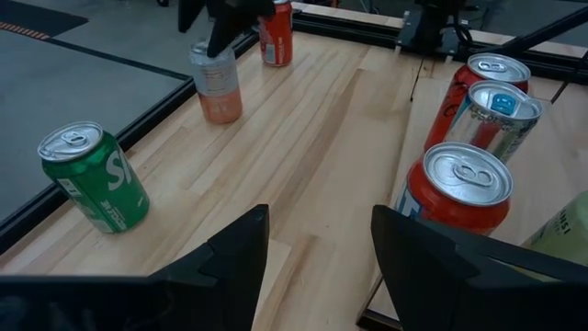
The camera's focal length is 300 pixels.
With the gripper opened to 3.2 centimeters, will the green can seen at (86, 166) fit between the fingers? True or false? False
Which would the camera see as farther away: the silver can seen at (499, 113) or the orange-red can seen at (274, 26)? The orange-red can
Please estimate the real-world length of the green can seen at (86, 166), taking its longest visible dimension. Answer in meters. Approx. 0.129 meters
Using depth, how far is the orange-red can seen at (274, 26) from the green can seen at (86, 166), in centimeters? Approx. 41.0 centimeters
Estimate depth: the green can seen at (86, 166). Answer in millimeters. Approx. 273 millimeters
